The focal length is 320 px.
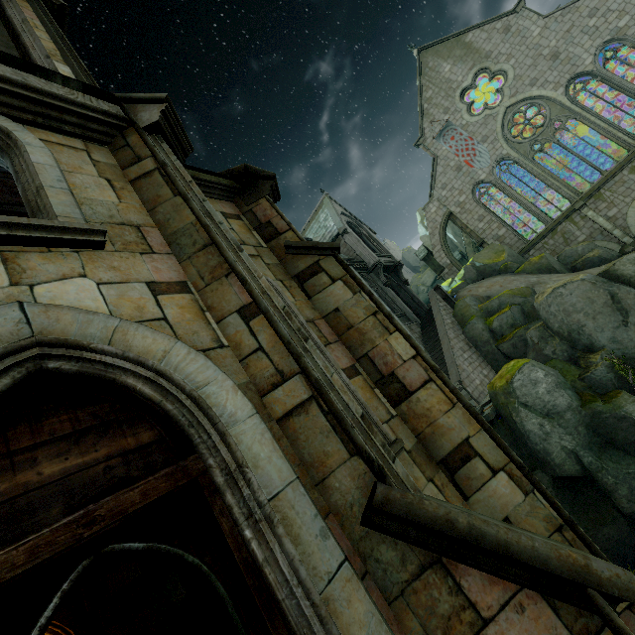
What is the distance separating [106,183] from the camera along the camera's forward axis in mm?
3865

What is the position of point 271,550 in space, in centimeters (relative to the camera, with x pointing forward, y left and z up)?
(209, 30, -153)

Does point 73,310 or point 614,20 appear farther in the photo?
point 614,20

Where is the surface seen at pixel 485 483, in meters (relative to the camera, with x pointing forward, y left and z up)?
(4.21, -2.23, -2.21)

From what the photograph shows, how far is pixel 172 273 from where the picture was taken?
11.2ft

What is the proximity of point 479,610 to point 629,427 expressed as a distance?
12490 millimetres

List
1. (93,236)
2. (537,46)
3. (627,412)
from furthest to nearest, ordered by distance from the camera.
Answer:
(537,46)
(627,412)
(93,236)

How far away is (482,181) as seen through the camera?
27812 millimetres

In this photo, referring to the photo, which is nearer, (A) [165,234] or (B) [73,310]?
(B) [73,310]

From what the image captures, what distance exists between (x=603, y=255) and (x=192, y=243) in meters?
25.7

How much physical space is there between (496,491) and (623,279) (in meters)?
13.5

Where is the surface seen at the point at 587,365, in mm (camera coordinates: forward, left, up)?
(12586, -10718, -1908)

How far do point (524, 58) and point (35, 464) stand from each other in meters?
36.3

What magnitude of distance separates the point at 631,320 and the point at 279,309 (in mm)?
14983

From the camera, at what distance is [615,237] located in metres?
22.8

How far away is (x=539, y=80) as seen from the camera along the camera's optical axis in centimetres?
2466

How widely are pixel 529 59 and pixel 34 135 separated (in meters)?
34.3

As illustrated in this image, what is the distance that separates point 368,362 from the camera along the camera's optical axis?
195 inches

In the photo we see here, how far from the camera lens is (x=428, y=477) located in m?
4.07

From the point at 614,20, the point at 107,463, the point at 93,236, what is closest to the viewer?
the point at 107,463

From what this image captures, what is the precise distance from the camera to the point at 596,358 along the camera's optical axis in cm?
1221

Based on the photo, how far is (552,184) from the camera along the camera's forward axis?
2483 centimetres

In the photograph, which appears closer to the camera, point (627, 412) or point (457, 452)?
point (457, 452)
